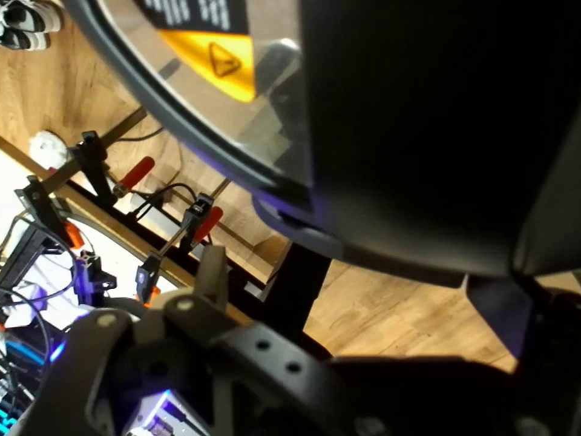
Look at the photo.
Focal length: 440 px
Question: Camera-to-orange warning label at x=225, y=57 range in inches? Answer in a sentence.
Answer: From where the picture was taken, the orange warning label at x=225, y=57 is about 4.2 in away.

Question: Camera-to-spot at x=227, y=186 range in inches? Answer in a sentence.
Answer: From where the picture was taken, the spot at x=227, y=186 is about 60.8 in away.

Question: Camera-to-spot at x=178, y=28 range in inches? Answer in a sentence.
Answer: From where the picture was taken, the spot at x=178, y=28 is about 4.2 in away.

Question: Camera-to-spot at x=333, y=409 range in inches? Answer in a sentence.
Answer: From where the picture was taken, the spot at x=333, y=409 is about 2.8 in away.

Question: Camera-to-spot at x=77, y=280 range in inches? Answer in a sentence.
Answer: From where the picture was taken, the spot at x=77, y=280 is about 22.5 in away.

Question: Camera-to-spot at x=181, y=157 range in inches? Answer in a sentence.
Answer: From where the picture was taken, the spot at x=181, y=157 is about 60.4 in away.

Question: Is the spot at x=37, y=292 more distant from the camera than 10 in?
Answer: yes

Question: what is distance between the orange warning label at x=225, y=57 and the spot at x=181, y=157
Give it in inches. Answer in a sentence.
Answer: As the crow flies, the orange warning label at x=225, y=57 to the spot at x=181, y=157 is 58.4 in.

